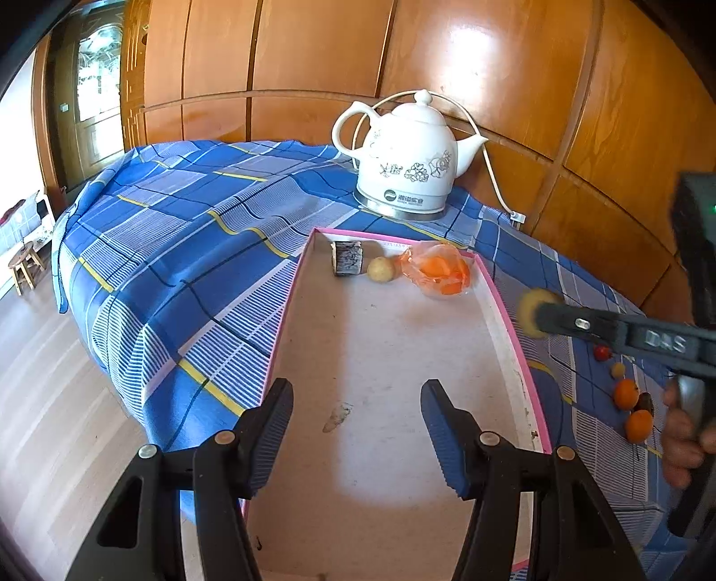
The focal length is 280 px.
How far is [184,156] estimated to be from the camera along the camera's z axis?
515mm

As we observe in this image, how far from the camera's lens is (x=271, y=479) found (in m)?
0.135

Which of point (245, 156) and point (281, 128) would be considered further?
point (281, 128)

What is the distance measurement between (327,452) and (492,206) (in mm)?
546

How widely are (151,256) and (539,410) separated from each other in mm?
387

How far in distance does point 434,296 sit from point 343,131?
497mm

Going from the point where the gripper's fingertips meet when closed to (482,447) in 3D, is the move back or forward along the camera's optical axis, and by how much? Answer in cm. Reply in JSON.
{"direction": "back", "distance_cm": 6.1}

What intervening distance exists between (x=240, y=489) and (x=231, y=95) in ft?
2.961

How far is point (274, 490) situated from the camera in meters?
0.130

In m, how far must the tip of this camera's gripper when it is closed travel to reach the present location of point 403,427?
0.068

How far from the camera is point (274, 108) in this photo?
0.551 m

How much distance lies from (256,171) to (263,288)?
1.157 feet

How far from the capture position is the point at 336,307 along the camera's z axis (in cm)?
23.9

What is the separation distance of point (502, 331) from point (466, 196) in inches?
15.42

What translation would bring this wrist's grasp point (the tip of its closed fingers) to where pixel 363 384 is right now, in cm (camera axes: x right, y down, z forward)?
(0.6, 1.7, 6.0)

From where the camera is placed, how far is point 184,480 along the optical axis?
0.195 ft

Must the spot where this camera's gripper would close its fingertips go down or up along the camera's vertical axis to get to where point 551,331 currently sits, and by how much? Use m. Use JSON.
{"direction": "up", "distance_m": 0.023}

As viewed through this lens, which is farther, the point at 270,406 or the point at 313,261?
the point at 313,261

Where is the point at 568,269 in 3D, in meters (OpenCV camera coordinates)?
(0.402, -0.079, 0.399)

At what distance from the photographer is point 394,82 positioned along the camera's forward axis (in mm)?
411

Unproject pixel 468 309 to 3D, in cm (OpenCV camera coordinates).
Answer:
(11.4, -0.2, 26.2)

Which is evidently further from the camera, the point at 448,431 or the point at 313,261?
the point at 313,261

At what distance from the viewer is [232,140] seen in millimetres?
662

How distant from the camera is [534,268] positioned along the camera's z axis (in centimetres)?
35.7

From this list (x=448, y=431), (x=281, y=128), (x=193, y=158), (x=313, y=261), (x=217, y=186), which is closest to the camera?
(x=448, y=431)

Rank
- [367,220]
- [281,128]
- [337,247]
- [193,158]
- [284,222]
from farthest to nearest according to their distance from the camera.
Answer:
1. [281,128]
2. [193,158]
3. [367,220]
4. [284,222]
5. [337,247]

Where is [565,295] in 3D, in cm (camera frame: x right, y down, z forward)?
(32.4, -2.4, 33.3)
